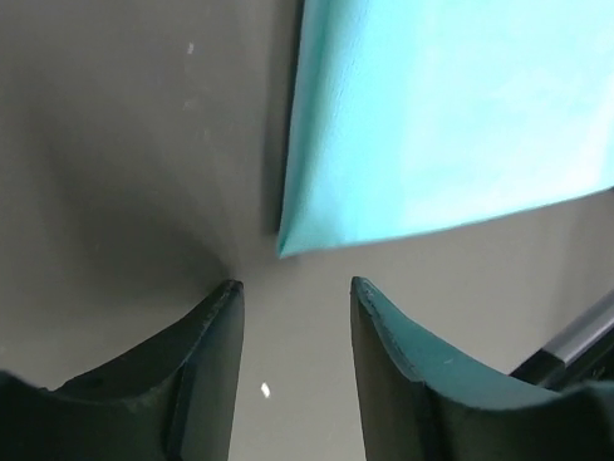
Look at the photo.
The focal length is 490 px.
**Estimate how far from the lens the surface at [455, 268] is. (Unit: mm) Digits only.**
220

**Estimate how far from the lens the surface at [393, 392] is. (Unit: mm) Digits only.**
79

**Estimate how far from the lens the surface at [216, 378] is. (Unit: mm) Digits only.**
101

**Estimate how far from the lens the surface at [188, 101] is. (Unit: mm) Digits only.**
116

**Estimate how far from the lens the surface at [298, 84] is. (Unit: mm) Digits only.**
128

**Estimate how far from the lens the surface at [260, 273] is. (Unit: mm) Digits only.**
154

